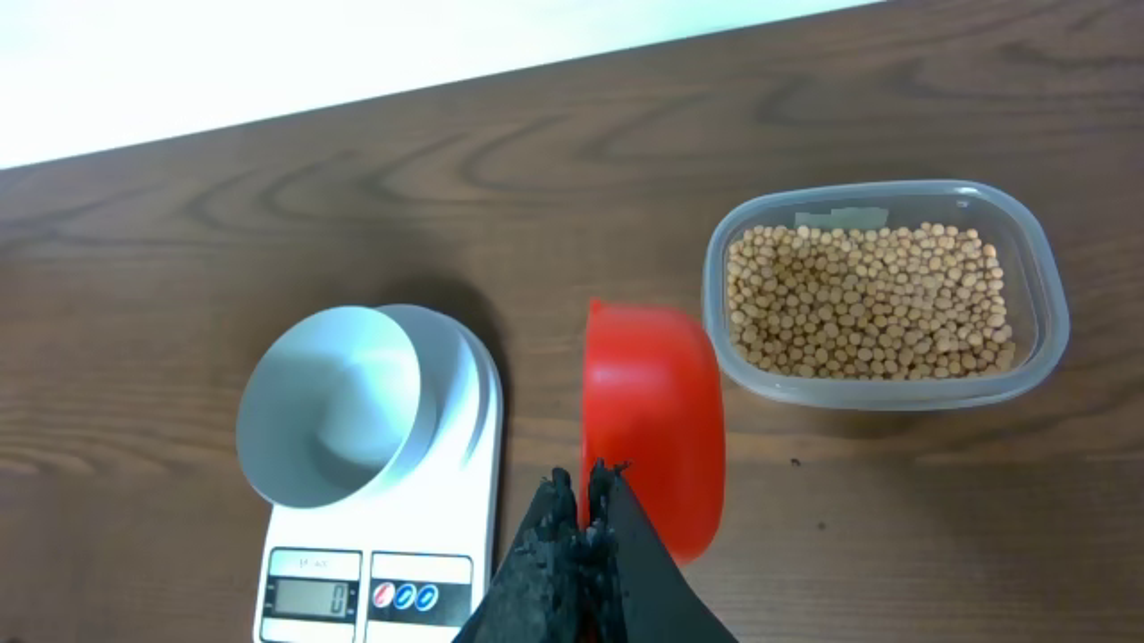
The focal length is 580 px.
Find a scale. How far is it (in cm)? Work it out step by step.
Pixel: (376, 574)
Edges: (247, 474), (497, 474)
Size in pixels = 497 − 247 = 250 px
True size ≈ 14.1 cm
Depth = focal length × true size / size in pixels = 580 × 14.1 / 250 = 32.7 cm
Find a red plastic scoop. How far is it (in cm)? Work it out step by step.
Pixel: (653, 400)
Edges: (583, 431), (723, 435)
Size in pixels = √((723 − 583)² + (435 − 431)²) = 140 px
True size ≈ 2.8 cm
Depth = focal length × true size / size in pixels = 580 × 2.8 / 140 = 11.6 cm
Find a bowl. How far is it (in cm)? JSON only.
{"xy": [896, 204], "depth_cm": 30.9}
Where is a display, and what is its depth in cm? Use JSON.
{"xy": [308, 597], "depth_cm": 35.5}
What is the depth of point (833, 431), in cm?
33.2
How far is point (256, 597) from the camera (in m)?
0.382
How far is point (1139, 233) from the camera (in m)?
0.332
